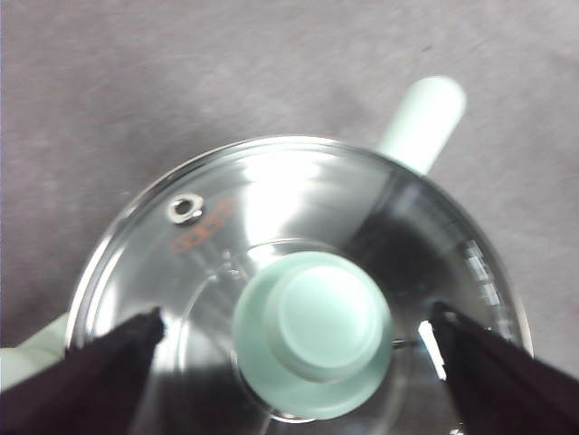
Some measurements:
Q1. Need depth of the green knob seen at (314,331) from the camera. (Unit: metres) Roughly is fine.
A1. The camera is 0.10 metres from the green knob seen at (314,331).

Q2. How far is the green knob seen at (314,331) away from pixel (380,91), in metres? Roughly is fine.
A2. ~0.30 metres

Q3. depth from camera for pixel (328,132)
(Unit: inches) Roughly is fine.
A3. Pixel (328,132) sits about 13 inches away.

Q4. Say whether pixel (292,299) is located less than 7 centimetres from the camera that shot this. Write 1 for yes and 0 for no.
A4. 0

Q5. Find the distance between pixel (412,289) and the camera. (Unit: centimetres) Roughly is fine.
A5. Pixel (412,289) sits about 18 centimetres away.

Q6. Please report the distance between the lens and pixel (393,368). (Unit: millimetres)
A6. The depth is 187 millimetres.

